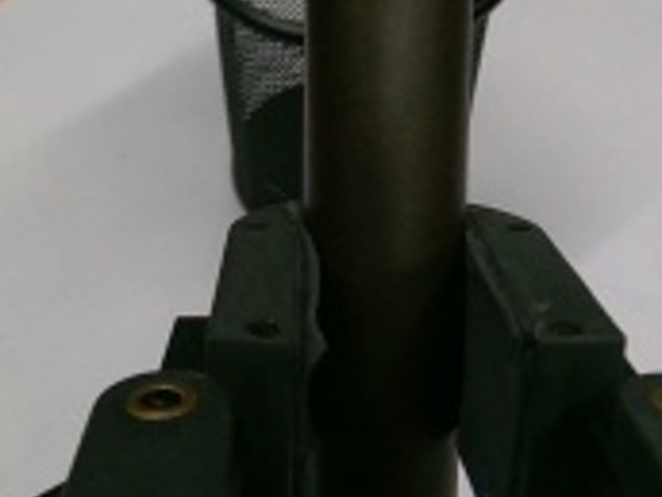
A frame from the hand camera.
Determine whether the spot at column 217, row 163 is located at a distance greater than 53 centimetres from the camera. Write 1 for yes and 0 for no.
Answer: 0
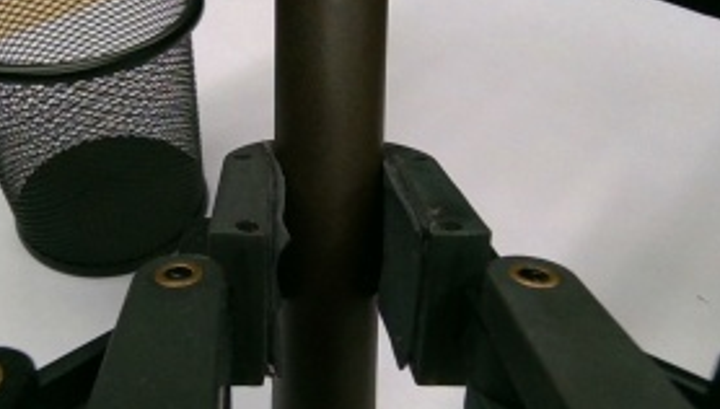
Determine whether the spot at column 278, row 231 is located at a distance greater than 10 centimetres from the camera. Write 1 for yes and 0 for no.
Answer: 0
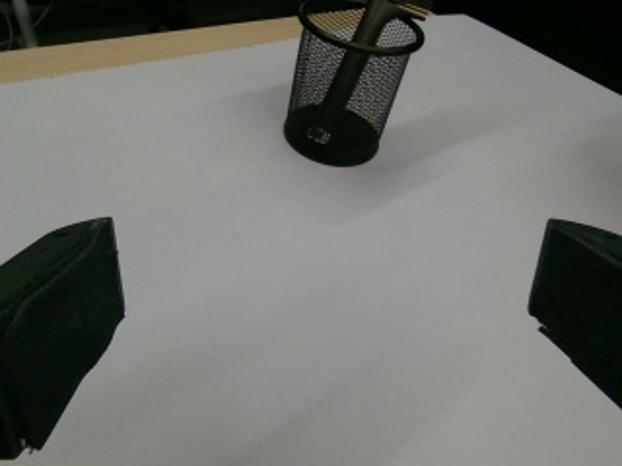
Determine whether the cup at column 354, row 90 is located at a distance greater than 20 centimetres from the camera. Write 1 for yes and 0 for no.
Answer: 1
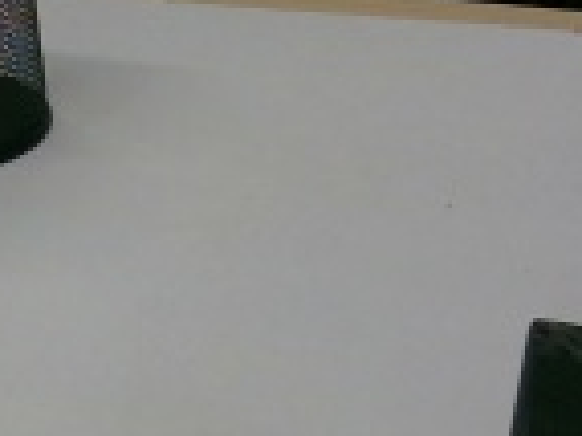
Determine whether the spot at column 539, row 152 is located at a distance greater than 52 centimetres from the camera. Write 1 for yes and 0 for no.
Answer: 0
